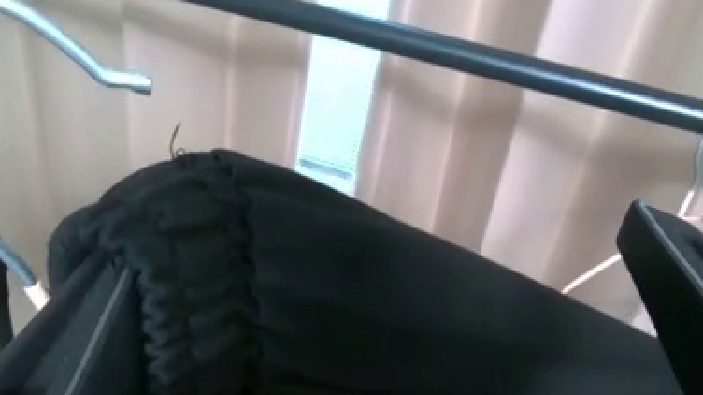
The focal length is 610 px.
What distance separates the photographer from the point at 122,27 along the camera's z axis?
79.0 centimetres

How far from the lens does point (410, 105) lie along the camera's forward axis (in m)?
0.72

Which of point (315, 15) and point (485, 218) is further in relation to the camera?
point (485, 218)

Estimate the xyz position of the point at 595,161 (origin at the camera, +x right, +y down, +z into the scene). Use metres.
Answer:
(0.272, -0.039, 0.671)

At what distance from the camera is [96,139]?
0.89m

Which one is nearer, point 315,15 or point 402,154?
point 315,15

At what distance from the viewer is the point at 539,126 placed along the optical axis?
674 mm

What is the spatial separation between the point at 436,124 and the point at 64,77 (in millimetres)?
536

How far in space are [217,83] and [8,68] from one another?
348mm

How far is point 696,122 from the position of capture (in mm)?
488

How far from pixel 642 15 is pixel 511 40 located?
5.10 inches

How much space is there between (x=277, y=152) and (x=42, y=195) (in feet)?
1.46

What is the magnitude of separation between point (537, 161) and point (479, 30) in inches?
6.28

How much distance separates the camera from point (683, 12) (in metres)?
0.59

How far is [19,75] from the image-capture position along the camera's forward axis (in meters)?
0.89

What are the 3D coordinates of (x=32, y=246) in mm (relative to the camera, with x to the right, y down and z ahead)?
(-550, 84, 1027)

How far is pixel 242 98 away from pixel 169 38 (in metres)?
0.12

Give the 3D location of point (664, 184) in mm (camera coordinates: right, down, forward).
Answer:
(338, -14, 644)

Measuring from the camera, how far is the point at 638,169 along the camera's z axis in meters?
0.66

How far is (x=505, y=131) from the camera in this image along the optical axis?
27.05 inches
